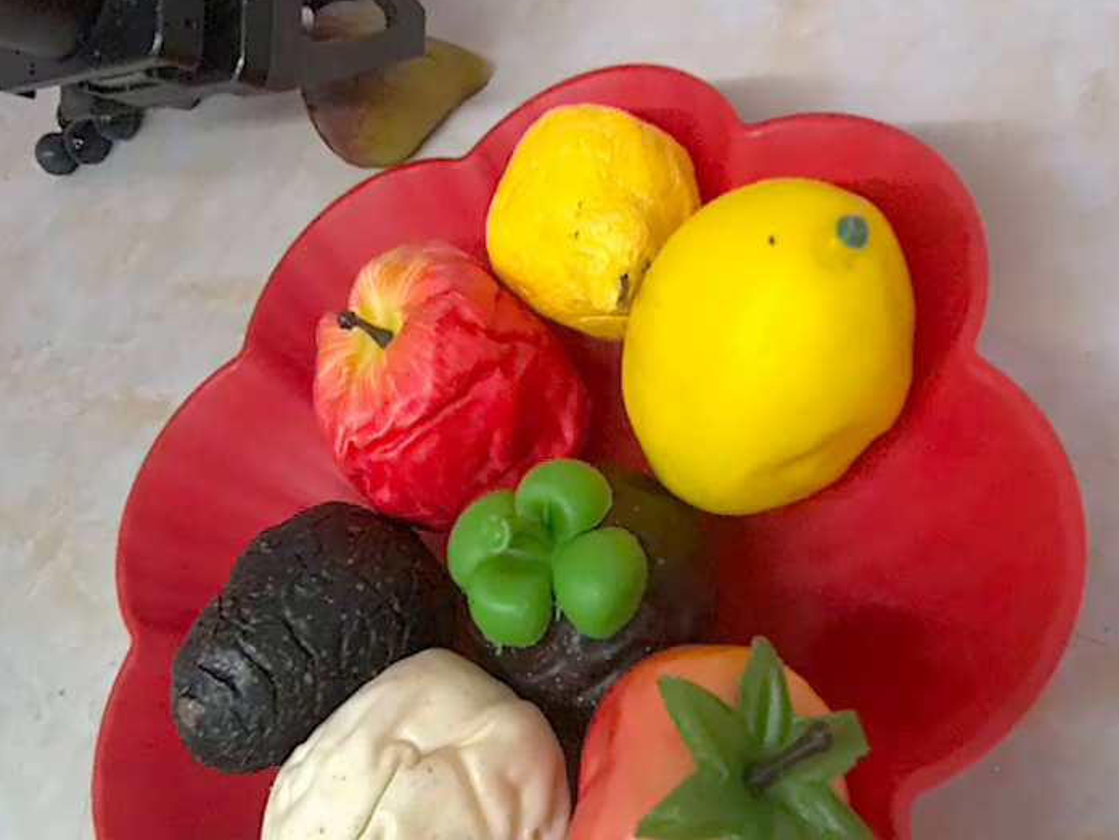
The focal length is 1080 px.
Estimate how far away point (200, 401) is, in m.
0.33
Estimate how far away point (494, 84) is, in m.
0.41
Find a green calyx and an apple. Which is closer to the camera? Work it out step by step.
Green calyx: pixel (698, 823), depth: about 19.1 cm
Apple: pixel (442, 378), depth: about 27.0 cm
Comparison: 19.1 < 27.0
Answer: green calyx
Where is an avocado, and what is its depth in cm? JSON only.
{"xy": [303, 642], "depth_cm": 26.1}
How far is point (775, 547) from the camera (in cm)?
27.8
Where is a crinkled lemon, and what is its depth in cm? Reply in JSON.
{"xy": [582, 214], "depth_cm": 26.9}
